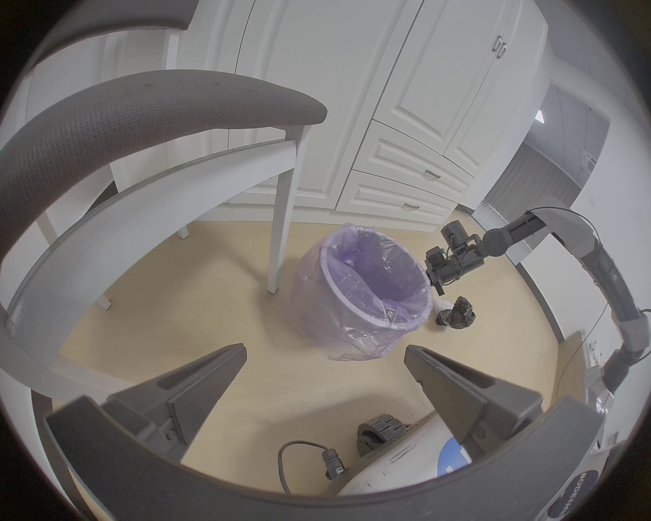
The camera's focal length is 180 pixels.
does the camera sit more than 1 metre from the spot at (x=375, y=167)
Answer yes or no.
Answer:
No.
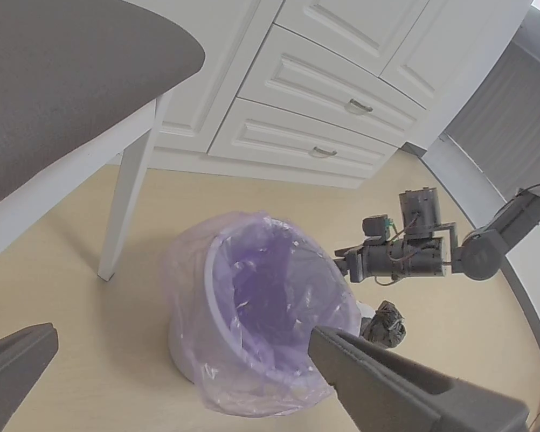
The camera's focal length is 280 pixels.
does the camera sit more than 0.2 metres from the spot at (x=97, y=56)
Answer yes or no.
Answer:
No.
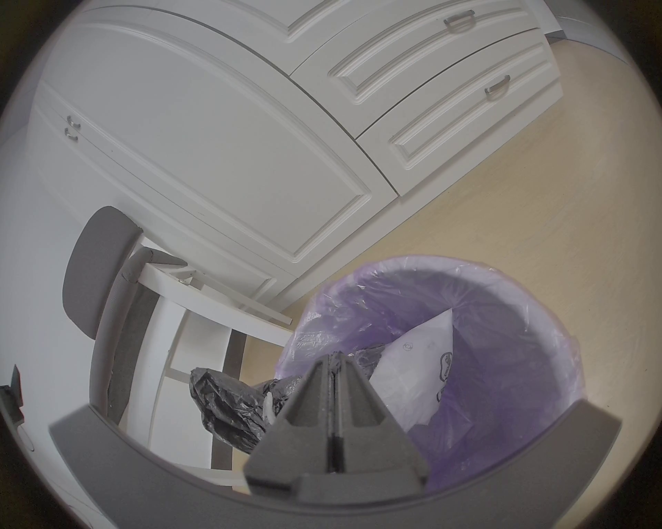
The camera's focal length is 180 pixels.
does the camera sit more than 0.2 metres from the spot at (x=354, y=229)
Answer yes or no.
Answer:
Yes.
